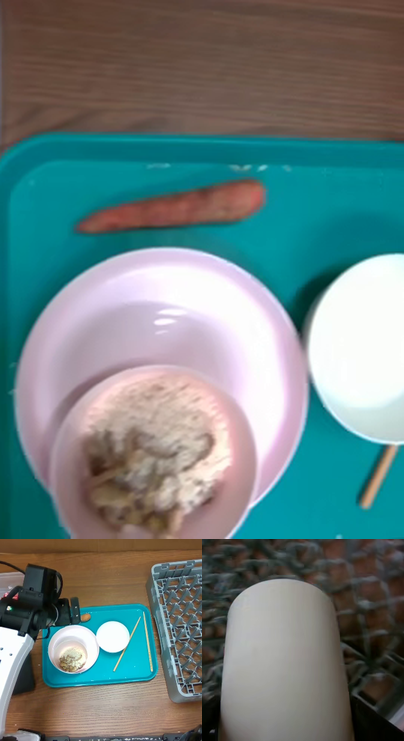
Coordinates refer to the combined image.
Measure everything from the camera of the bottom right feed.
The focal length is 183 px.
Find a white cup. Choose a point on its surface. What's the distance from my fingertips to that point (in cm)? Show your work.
Where the fingertips would meet: at (284, 706), depth ~ 9.5 cm
White cup: at (283, 662), depth ~ 7.5 cm
Ahead = object depth - fingertip depth = 7.5 - 9.5 = -2.0 cm
Right of the fingertips ~ 0.0 cm
Down from the fingertips ~ -2.5 cm
Straight-line distance = sqrt(ahead**2 + right**2 + down**2) = sqrt((-2.0)**2 + 0.0**2 + (-2.5)**2) = 3.2 cm
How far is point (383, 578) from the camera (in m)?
0.253
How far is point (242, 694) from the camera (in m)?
0.075
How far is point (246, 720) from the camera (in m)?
0.070
